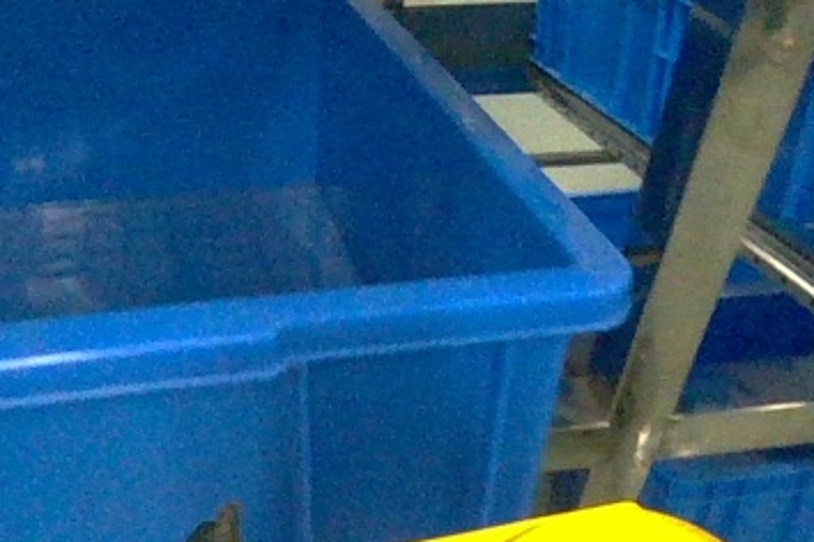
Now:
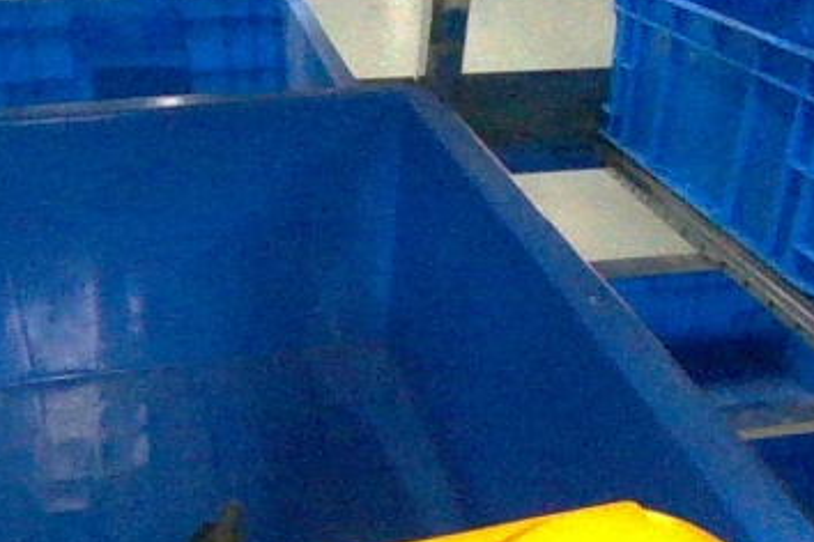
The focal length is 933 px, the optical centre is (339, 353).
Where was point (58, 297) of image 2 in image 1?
[55, 133]
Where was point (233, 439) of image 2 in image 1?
[190, 241]
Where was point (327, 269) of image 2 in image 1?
[268, 118]
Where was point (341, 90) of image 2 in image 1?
out of view
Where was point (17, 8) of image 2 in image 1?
out of view
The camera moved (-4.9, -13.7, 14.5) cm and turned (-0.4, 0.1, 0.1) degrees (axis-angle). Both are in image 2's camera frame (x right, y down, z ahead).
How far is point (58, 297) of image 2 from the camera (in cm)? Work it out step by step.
Same point in image 1: (55, 133)
Lens distortion: small
Without the rotation = (55, 133) rotated by (0.4, -0.1, -0.1) degrees = (52, 126)
Parallax in y = 126 − 297 = -171 px
Pixels from centre = 126 − 353 = -227 px
Depth = (focal length × move down − pixels from centre × move ahead) / parallax = (933 × (-13.7) − (-227) × 14.5) / (-171) = (-12782.1 − (-3291.5)) / (-171) = -9490.6 / (-171) = 55.5 cm
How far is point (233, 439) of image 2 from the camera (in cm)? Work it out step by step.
Same point in image 1: (190, 241)
Lens distortion: small
Without the rotation = (190, 241) rotated by (0.4, -0.1, -0.1) degrees = (188, 235)
Parallax in y = 235 − 439 = -204 px
Pixels from centre = 235 − 353 = -118 px
Depth = (focal length × move down − pixels from centre × move ahead) / parallax = (933 × (-13.7) − (-118) × 14.5) / (-204) = (-12782.1 − (-1711)) / (-204) = -11071.1 / (-204) = 54.3 cm
